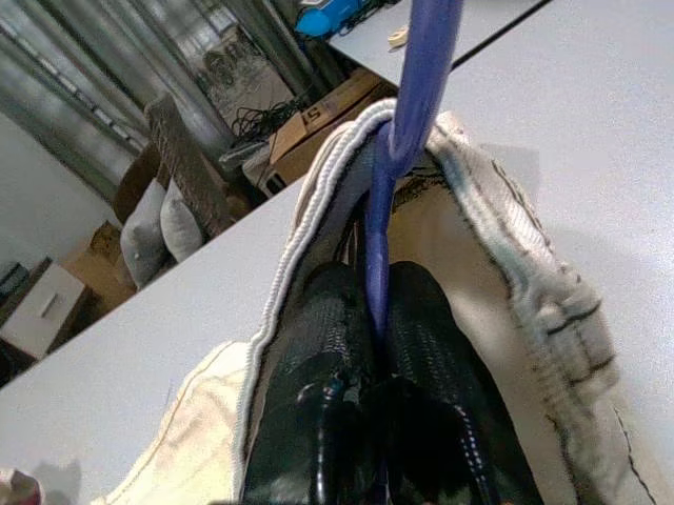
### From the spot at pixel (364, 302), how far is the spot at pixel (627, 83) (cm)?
34.1 centimeters

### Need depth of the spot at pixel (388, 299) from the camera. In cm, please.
8.0 centimeters

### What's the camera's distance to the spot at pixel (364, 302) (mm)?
79 millimeters

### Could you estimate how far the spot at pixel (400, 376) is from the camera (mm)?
63 millimeters

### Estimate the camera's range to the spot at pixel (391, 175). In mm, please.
75 millimeters

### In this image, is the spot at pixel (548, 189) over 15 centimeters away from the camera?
yes

